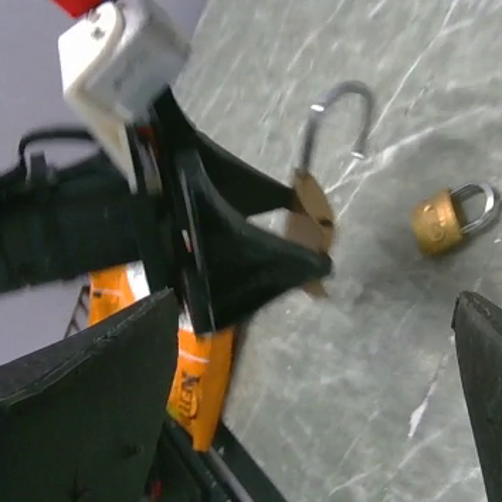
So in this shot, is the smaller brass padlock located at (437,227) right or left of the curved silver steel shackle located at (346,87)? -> Right
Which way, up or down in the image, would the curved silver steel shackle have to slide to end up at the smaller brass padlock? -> Down
